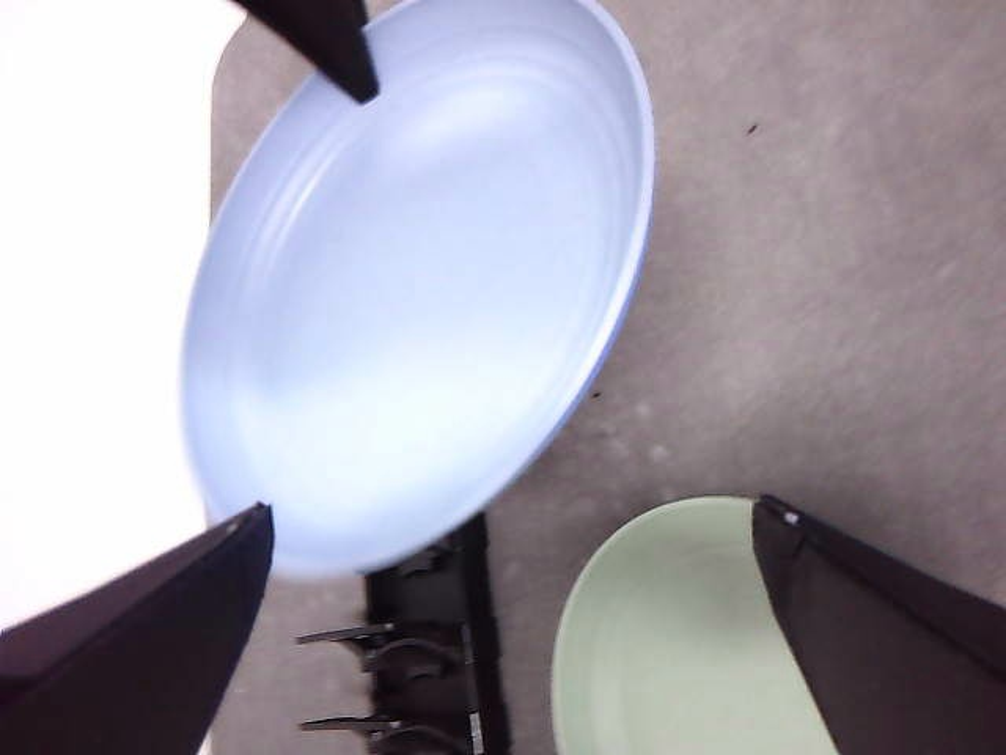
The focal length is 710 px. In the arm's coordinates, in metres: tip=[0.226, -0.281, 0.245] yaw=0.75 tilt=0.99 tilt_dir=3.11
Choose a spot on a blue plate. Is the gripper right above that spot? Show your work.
Blue plate: at (407, 285)
Spot straight below the gripper: (948, 550)
Offset right in the picture ≈ -0.113 m
Offset up in the picture ≈ 0.099 m
Picture right, in the arm's axes = (cos(yaw), sin(yaw)) = (cos(0.75), sin(0.75)) = (0.732, 0.682)
Picture up, in the arm's axes = (-sin(yaw), cos(yaw)) = (-0.682, 0.732)
Move = offset right × picture right + offset up × picture up = -0.113 × (0.732, 0.682) + 0.099 × (-0.682, 0.732) = (-0.150, -0.005) m
New position = tip + move = (0.226, -0.281) + (-0.150, -0.005) = (0.076, -0.286) m
Length of the move = √((-0.150)² + (-0.005)²) = 0.150 m
Lined up (within 0.02 m)? 0.150 ≥ 0.02, so no
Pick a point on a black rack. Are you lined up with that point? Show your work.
Black rack: at (425, 645)
Spot straight below the gripper: (948, 550)
Offset right in the picture ≈ -0.290 m
Offset up in the picture ≈ -0.048 m
Picture right, in the arm's axes = (cos(yaw), sin(yaw)) = (cos(0.75), sin(0.75)) = (0.732, 0.682)
Picture up, in the arm's axes = (-sin(yaw), cos(yaw)) = (-0.682, 0.732)
Move = offset right × picture right + offset up × picture up = -0.290 × (0.732, 0.682) + (-0.048) × (-0.682, 0.732) = (-0.180, -0.233) m
New position = tip + move = (0.226, -0.281) + (-0.180, -0.233) = (0.046, -0.514) m
Length of the move = √((-0.180)² + (-0.233)²) = 0.294 m
Lined up (within 0.02 m)? 0.294 ≥ 0.02, so no
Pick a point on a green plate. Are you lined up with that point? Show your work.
Green plate: at (675, 645)
Spot straight below the gripper: (948, 550)
Offset right in the picture ≈ -0.131 m
Offset up in the picture ≈ -0.042 m
Picture right, in the arm's axes = (cos(yaw), sin(yaw)) = (cos(0.75), sin(0.75)) = (0.732, 0.682)
Picture up, in the arm's axes = (-sin(yaw), cos(yaw)) = (-0.682, 0.732)
Move = offset right × picture right + offset up × picture up = -0.131 × (0.732, 0.682) + (-0.042) × (-0.682, 0.732) = (-0.067, -0.120) m
New position = tip + move = (0.226, -0.281) + (-0.067, -0.120) = (0.159, -0.401) m
Length of the move = √((-0.067)² + (-0.120)²) = 0.137 m
Lined up (within 0.02 m)? 0.137 ≥ 0.02, so no
